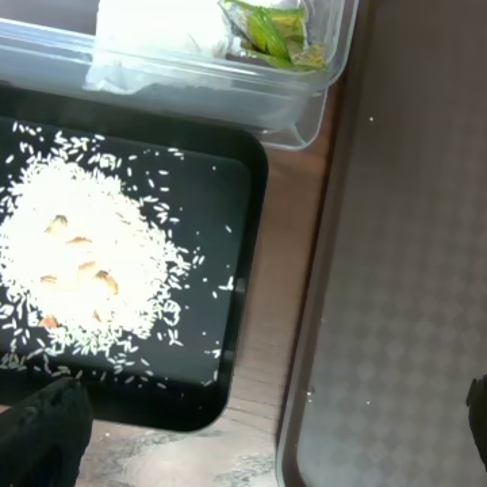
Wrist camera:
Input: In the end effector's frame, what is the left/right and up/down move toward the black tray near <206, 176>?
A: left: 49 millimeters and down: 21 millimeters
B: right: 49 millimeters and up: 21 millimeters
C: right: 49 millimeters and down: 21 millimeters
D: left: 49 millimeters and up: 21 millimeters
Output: A
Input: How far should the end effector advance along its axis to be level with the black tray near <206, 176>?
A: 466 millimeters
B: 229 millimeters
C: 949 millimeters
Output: B
